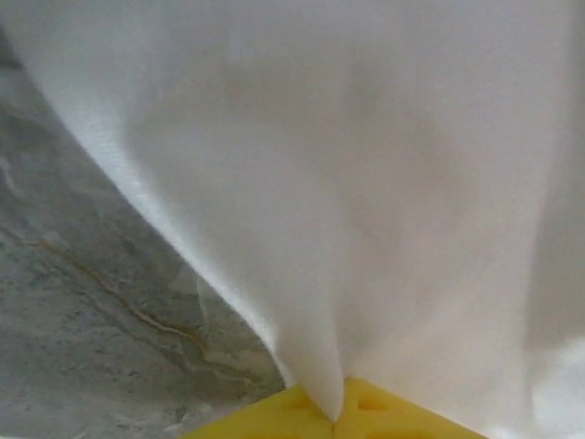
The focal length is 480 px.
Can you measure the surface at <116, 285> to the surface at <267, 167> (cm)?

About 3.2 cm.

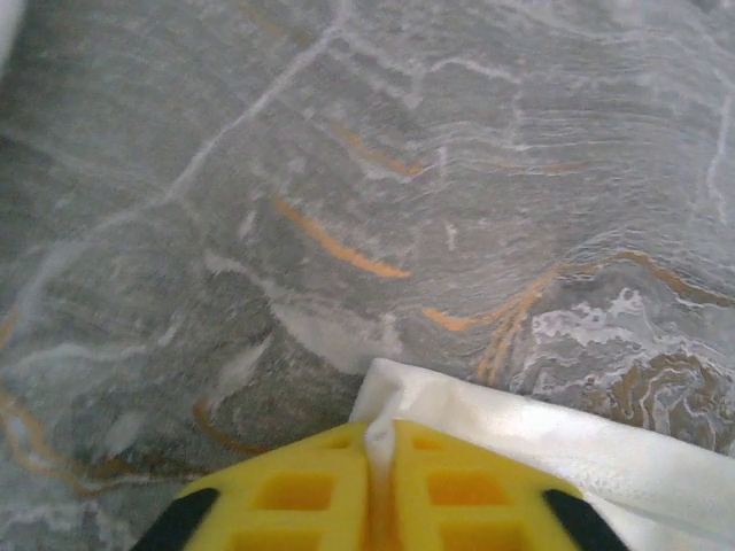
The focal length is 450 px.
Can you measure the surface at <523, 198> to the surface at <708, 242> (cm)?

About 6.0 cm.

